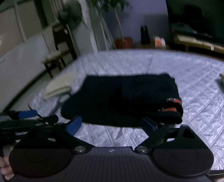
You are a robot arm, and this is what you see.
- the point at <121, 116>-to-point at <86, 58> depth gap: 509 millimeters.
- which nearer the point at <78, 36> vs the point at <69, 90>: The point at <69, 90>.
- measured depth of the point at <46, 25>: 1859 millimeters.
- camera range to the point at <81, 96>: 360 millimeters.
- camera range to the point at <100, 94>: 345 millimeters.
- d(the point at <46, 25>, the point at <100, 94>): 2876 millimeters.
